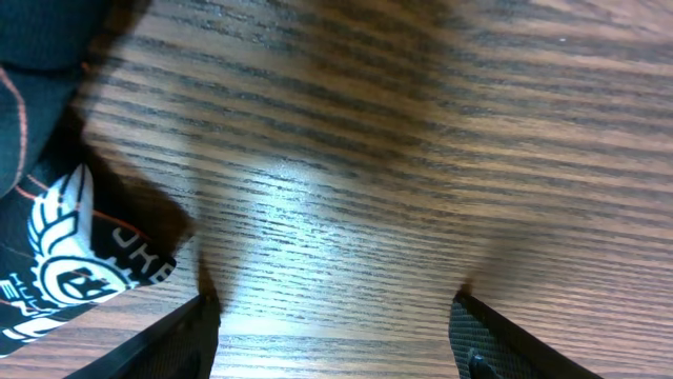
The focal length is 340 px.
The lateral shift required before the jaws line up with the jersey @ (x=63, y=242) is 5.2 cm left.
